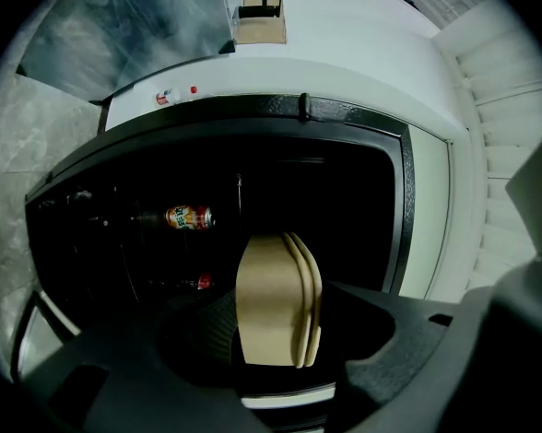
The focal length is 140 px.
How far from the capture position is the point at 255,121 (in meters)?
0.087

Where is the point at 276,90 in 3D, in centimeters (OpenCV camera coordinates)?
(2.4, -67.9, 59.6)

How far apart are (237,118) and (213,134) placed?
0.067 ft

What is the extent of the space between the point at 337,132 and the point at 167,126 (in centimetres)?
13.3

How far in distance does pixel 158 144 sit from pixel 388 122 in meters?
0.199

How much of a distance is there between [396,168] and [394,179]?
10 millimetres

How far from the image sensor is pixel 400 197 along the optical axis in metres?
0.097

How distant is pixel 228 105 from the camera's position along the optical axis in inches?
3.30

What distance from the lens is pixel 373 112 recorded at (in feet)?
0.283

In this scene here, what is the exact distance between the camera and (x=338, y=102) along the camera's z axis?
8.5 cm

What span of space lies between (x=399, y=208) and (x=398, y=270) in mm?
64

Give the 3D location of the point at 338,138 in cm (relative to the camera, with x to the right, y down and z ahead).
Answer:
(5.1, -5.9, 9.0)

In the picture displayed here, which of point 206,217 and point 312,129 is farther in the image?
point 206,217

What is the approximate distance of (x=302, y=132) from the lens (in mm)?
89

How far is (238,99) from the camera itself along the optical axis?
0.083 m

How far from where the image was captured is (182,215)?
294 millimetres

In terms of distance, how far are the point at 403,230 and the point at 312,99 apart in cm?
13.9

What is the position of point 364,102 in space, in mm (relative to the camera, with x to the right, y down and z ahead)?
(560, -689, 596)

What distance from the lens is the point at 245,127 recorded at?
0.087 meters

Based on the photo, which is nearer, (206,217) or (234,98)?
(234,98)
